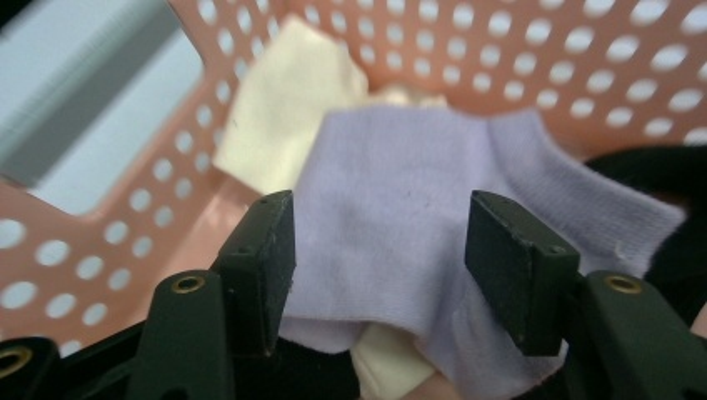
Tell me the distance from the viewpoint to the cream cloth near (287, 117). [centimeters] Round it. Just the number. 16
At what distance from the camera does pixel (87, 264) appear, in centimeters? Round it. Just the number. 13
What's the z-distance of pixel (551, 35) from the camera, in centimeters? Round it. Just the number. 14
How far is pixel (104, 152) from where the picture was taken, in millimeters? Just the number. 125
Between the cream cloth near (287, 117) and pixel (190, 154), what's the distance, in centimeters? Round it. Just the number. 5
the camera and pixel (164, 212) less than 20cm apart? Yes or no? yes
